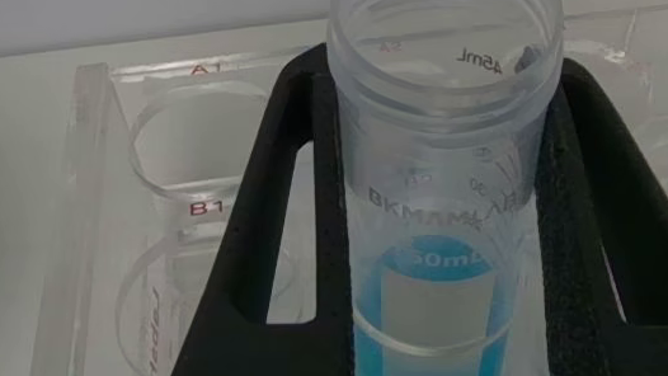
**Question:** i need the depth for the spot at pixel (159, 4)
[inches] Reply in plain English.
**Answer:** In this image, the depth of the spot at pixel (159, 4) is roughly 11.0 in.

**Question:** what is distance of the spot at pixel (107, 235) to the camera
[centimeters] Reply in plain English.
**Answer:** From the viewpoint of this photo, the spot at pixel (107, 235) is 24.9 cm away.

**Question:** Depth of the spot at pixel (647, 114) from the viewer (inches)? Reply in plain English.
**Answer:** From the viewpoint of this photo, the spot at pixel (647, 114) is 10.0 in away.

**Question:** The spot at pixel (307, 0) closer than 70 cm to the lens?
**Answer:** yes

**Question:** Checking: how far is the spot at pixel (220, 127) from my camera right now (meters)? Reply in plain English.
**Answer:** Seen from the camera, the spot at pixel (220, 127) lies at a depth of 0.272 m.

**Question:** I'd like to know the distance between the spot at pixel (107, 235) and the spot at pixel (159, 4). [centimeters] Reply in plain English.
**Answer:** The 3D distance between the spot at pixel (107, 235) and the spot at pixel (159, 4) comes to 8.3 cm.

